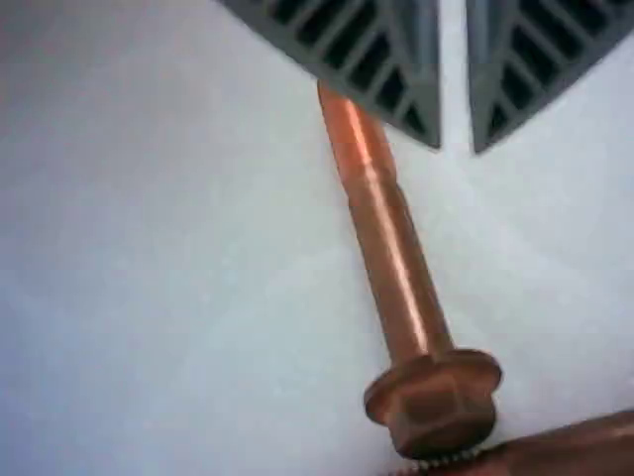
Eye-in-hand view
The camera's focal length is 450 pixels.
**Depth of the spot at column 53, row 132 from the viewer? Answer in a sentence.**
That's 16.1 cm.

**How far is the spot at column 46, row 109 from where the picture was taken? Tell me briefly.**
About 15.8 cm.

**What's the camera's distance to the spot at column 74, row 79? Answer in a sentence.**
It's about 15.5 cm away.

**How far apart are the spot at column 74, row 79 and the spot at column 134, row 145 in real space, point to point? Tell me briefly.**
Around 2.8 cm.

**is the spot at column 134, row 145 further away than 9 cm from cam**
yes

